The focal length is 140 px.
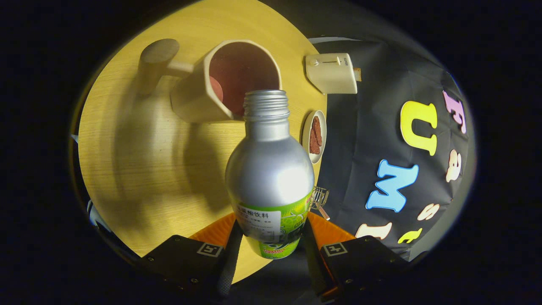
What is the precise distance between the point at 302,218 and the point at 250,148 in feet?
0.242

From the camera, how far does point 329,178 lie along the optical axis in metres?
0.716

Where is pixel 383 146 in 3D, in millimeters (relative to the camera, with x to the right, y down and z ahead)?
(555, -66, 545)

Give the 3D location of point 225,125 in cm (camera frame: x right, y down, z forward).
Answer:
(-8.8, -6.8, 23.1)

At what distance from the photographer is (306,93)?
1.374 ft

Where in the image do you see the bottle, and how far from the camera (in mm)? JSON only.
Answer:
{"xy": [269, 170], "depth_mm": 75}

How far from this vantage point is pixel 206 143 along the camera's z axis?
0.210m

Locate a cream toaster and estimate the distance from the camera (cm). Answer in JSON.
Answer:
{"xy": [333, 73], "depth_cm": 34.6}

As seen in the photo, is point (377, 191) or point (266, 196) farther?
point (377, 191)

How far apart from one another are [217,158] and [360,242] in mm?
240

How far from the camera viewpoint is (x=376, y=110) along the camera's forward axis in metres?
0.533

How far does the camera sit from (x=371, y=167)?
1.938 feet

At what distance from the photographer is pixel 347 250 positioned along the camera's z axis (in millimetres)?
61

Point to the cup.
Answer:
[228,82]

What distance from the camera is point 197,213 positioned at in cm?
20.7

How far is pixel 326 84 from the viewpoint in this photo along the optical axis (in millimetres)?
413

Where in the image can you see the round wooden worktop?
[144,156]

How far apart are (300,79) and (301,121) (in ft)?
0.541

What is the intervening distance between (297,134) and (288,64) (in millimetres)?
258

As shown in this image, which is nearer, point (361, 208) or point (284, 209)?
point (284, 209)

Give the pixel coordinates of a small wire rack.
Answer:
(320, 198)
